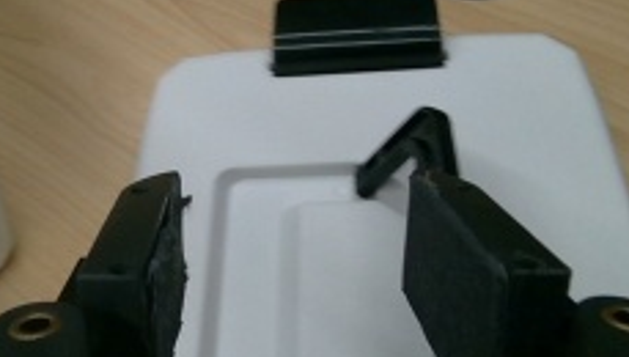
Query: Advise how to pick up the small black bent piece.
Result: Close the fingers gently on one of its arms and lift it straight up.
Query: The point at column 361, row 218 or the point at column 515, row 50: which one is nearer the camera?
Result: the point at column 361, row 218
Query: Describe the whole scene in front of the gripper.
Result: A pale, tray-like plastic object with a recessed middle lies on a light wood-grain surface. A small black bent piece rests on it, and a black strip with pale lines sits at its far edge. Two dark gripper fingers reach in from the bottom of the view.
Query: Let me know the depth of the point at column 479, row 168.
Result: 0.215 metres
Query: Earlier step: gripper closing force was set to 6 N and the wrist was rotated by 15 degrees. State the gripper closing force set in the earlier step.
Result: 6 N
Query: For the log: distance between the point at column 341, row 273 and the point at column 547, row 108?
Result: 0.099 metres
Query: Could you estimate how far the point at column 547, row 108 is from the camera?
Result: 0.227 metres
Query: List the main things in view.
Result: Gripper fingers, pale plastic tray-like object, black bent piece, black strip, wood-grain surface
